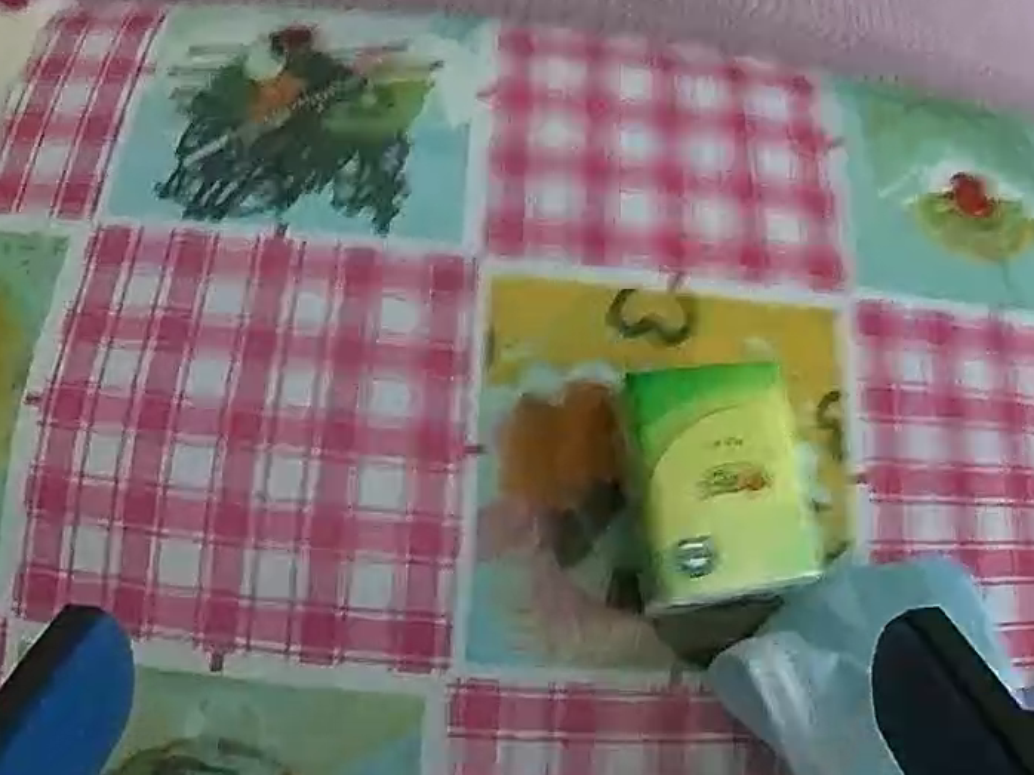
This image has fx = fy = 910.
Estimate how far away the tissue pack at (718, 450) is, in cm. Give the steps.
Actual size ≈ 6.4 cm
Endpoints: (706, 364), (740, 597)
Size in the image = √((740 − 706)² + (597 − 364)²) = 235 px
Depth = focal length × actual size / size in the image = 910 × 6.4 / 235 = 24.8 cm
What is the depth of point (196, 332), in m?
0.256
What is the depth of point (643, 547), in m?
0.232
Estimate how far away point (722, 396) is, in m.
0.244
